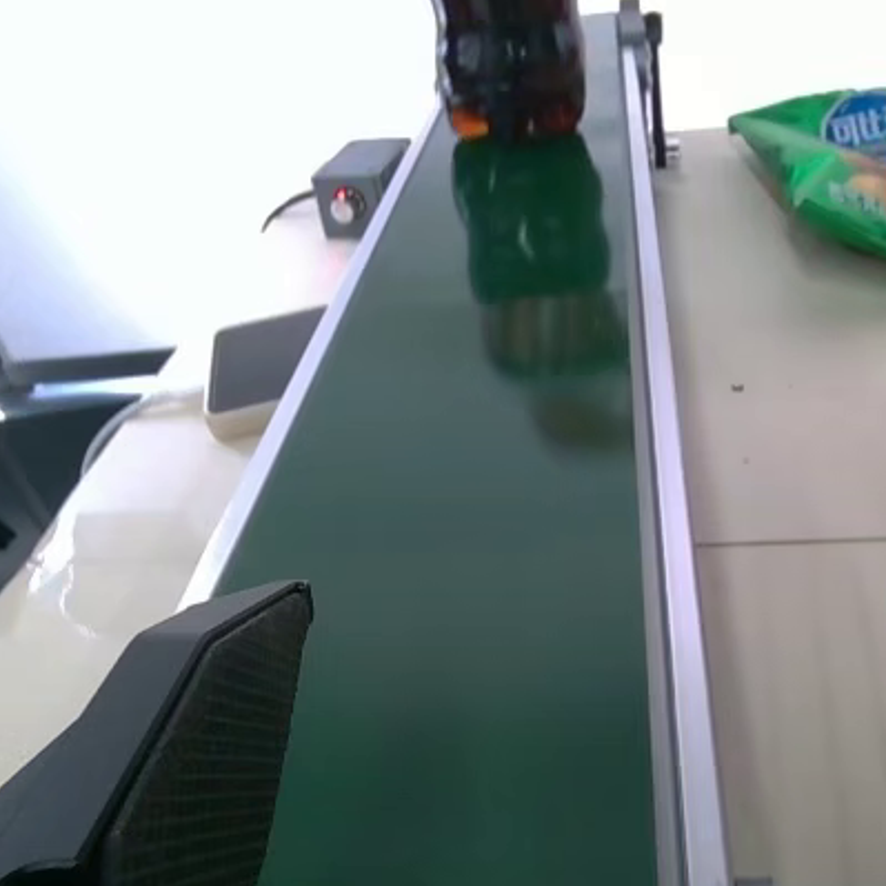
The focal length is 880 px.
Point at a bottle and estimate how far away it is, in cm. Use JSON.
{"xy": [511, 38], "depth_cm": 37.1}
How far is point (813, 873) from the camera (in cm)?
18.9
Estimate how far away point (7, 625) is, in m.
0.30
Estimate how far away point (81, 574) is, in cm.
31.4
